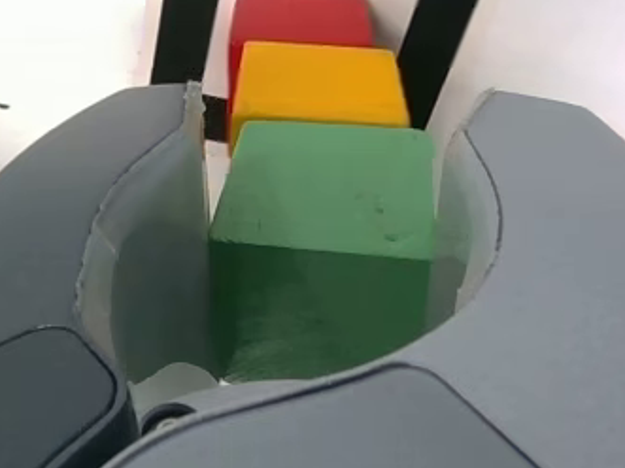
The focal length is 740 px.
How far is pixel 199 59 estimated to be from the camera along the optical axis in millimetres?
244

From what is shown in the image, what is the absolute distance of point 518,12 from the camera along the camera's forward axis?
0.236 meters

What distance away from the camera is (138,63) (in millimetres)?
245

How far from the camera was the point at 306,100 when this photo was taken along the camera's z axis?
171 millimetres

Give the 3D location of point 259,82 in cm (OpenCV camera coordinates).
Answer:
(-1.3, -3.7, 17.8)

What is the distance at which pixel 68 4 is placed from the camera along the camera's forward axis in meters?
0.230

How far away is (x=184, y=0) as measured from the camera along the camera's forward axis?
0.756ft

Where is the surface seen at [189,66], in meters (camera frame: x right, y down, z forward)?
(-0.042, -0.057, 0.246)

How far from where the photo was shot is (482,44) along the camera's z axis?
0.797 feet

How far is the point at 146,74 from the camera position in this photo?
0.811 ft
